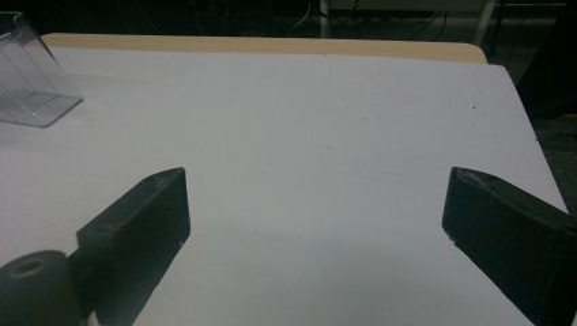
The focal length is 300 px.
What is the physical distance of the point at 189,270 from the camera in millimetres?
193

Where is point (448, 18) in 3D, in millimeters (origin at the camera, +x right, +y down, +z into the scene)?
(961, -865, 1758)

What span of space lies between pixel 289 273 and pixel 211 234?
0.208 feet

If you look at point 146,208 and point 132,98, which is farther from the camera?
point 132,98

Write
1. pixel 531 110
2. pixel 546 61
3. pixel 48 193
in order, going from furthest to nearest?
pixel 531 110 > pixel 546 61 > pixel 48 193

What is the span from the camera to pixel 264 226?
0.692 feet

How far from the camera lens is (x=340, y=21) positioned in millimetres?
1822

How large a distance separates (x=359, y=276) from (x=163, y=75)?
0.34 metres

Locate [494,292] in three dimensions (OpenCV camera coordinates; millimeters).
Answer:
(117, 74, 166)

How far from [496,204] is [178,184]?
8.3cm

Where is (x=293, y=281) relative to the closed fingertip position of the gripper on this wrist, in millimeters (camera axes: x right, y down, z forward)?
(-6, 67, 69)

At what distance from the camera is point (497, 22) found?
145.3 cm

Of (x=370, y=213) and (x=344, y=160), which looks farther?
(x=344, y=160)

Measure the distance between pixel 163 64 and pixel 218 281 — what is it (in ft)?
1.08

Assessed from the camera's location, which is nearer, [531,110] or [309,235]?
[309,235]

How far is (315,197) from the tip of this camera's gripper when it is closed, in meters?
0.11

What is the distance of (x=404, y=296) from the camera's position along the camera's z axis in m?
0.17

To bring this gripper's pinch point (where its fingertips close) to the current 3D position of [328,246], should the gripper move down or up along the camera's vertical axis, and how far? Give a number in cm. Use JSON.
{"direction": "down", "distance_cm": 4.9}

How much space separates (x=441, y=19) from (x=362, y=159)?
195.2 centimetres

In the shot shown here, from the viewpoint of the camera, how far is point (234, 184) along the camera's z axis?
241mm

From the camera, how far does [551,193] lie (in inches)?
8.15

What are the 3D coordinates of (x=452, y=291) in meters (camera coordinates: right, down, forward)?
(0.095, 0.074, 0.169)

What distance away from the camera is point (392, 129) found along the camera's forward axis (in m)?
0.27

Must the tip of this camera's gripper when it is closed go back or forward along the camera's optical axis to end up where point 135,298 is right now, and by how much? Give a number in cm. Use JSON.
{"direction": "back", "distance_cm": 4.6}

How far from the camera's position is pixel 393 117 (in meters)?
0.28

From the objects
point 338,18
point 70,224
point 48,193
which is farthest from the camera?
point 338,18

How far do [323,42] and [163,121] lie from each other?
0.27 meters
